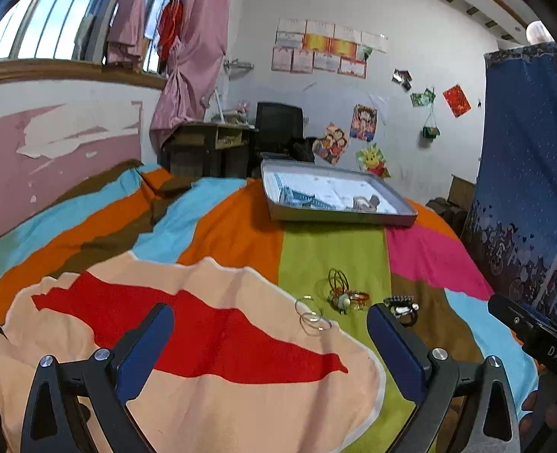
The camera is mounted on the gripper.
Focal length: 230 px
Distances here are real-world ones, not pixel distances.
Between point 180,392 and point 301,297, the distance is 22 centimeters.
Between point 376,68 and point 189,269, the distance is 251 centimeters.
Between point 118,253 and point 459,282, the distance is 77 centimeters.
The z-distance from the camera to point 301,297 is 33 centimeters.
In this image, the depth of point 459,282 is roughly 39 centimeters.
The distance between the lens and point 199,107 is 152 centimeters.
